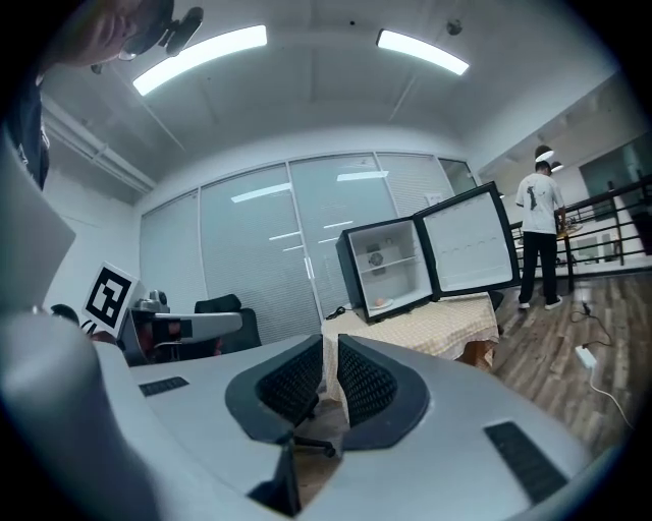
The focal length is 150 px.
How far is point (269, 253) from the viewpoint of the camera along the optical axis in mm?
1459

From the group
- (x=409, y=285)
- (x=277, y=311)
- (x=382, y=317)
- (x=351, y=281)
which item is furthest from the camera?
(x=277, y=311)

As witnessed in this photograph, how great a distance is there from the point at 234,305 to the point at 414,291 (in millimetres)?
1281

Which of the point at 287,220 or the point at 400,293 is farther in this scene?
the point at 287,220

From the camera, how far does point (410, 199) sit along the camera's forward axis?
1.72 m

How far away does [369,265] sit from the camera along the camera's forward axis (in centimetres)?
94.4

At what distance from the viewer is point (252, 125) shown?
1.63m

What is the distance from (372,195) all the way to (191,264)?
2.16 meters

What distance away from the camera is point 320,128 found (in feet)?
5.67

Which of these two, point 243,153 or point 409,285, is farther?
point 243,153

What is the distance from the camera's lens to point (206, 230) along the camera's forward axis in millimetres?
1421

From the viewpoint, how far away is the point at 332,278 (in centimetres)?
149.0

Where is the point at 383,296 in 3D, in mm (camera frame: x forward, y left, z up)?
(927, -359, -226)

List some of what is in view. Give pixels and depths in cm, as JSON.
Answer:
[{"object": "egg plate", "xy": [383, 302], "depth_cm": 79.2}]

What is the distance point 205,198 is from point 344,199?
1.63 metres

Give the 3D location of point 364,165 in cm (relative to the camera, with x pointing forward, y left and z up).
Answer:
(171.8, -46.9, 119.2)

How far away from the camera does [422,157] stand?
6.158 ft

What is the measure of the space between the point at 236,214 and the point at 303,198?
28.74 inches
